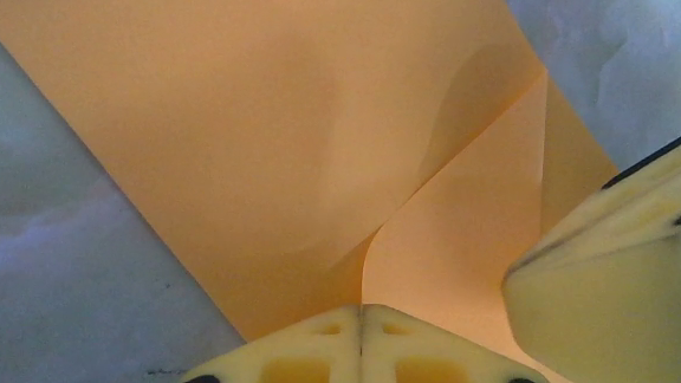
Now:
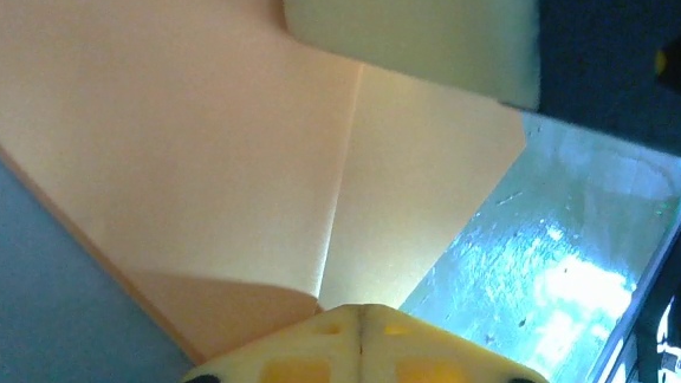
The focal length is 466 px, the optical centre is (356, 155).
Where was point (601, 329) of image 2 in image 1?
out of view
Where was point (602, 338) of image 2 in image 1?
out of view
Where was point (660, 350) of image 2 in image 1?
out of view
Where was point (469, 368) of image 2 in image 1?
on the gripper
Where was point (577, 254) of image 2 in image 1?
out of view
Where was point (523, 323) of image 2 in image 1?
out of view
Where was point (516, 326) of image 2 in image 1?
out of view
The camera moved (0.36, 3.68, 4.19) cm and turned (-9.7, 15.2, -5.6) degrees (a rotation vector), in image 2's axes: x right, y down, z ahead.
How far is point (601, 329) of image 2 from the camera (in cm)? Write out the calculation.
Match in image 1: out of view, so can't triangulate
Depth ~ 20.8 cm
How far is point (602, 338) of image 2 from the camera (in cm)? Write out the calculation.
Match in image 1: out of view, so can't triangulate
Depth ~ 21.1 cm
